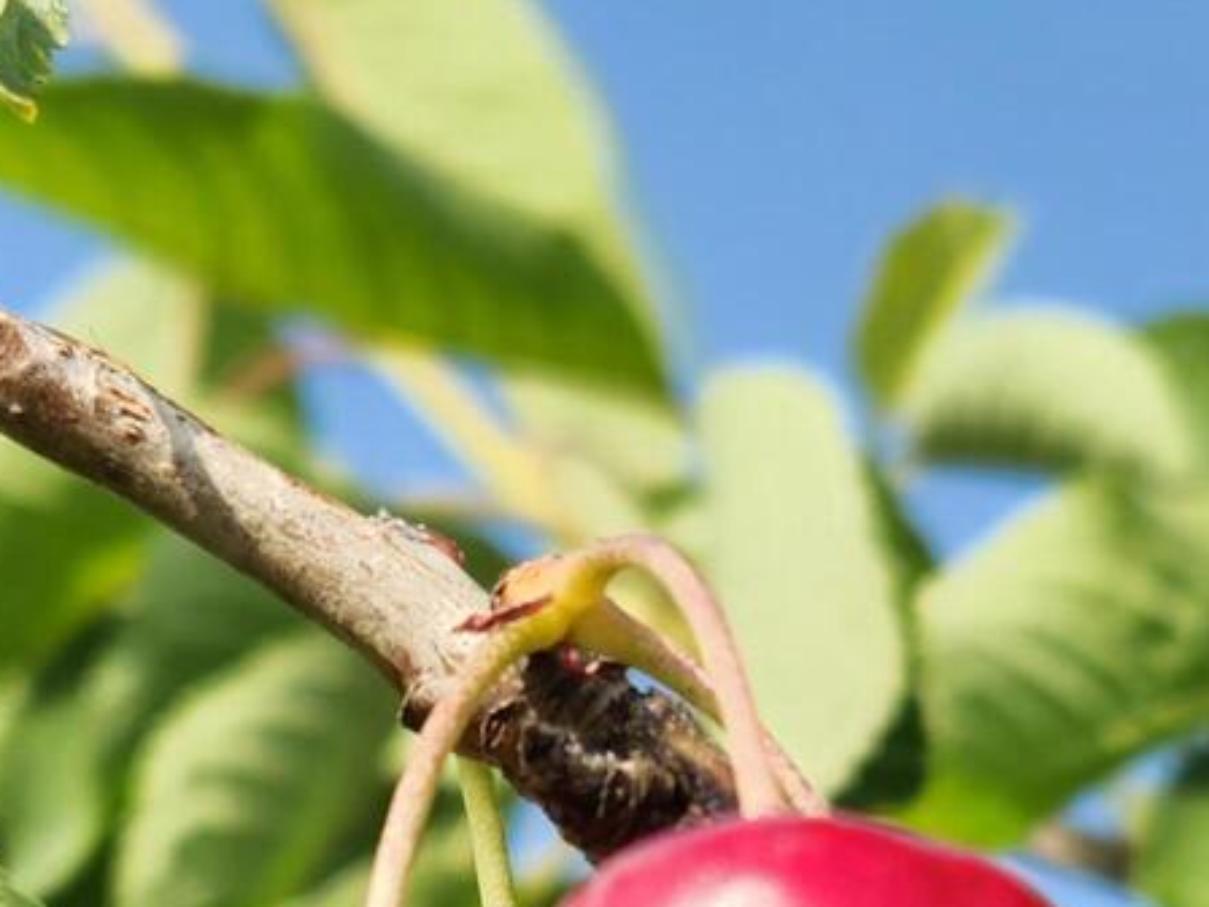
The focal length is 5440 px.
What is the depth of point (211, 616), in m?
0.489
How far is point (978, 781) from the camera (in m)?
0.423
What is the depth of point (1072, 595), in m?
0.436
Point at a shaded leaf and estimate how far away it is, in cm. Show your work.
Location: (802, 562)
Endpoints: (754, 368), (851, 773)
Apparent size = √((851 − 754)² + (773 − 368)²) = 416 px
Physical size ≈ 3.1 cm
Depth = focal length × physical size / apparent size = 5440 × 3.1 / 416 = 40.5 cm
